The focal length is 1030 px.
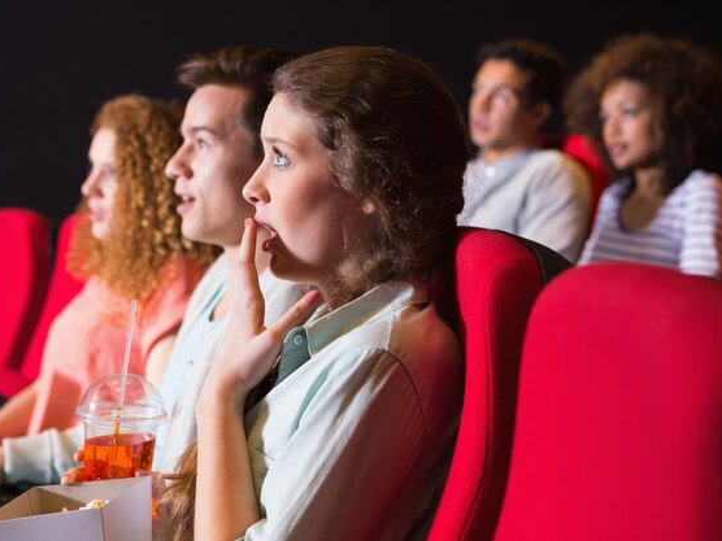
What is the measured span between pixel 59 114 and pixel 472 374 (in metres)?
3.92

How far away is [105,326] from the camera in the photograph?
6.77 ft

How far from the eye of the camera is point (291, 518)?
1024 mm

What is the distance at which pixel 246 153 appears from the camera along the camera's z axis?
168 centimetres

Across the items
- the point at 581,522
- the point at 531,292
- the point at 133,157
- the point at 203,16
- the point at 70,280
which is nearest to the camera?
the point at 581,522

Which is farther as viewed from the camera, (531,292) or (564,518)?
(531,292)

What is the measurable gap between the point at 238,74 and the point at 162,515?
0.76 meters

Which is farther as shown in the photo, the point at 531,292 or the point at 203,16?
the point at 203,16

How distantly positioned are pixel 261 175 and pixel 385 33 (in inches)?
130

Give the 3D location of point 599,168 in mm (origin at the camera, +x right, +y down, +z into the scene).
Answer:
(746, -321, 3244)

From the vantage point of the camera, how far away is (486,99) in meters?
3.55

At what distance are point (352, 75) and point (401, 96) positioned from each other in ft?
0.21

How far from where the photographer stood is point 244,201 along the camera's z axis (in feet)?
5.53

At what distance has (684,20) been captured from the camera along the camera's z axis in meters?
4.16

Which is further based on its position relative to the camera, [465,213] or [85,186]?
[465,213]

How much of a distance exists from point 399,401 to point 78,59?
3.85 m

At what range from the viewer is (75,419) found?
6.72 feet

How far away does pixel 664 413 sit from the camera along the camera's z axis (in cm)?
72

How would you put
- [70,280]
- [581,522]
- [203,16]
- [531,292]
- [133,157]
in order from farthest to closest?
[203,16] → [70,280] → [133,157] → [531,292] → [581,522]

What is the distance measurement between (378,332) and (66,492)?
38 cm

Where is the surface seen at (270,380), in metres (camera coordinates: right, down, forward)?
(-0.11, 0.13, 1.24)

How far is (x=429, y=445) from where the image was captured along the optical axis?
1098 mm

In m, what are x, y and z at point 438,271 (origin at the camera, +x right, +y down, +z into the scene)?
(0.09, 0.00, 1.21)
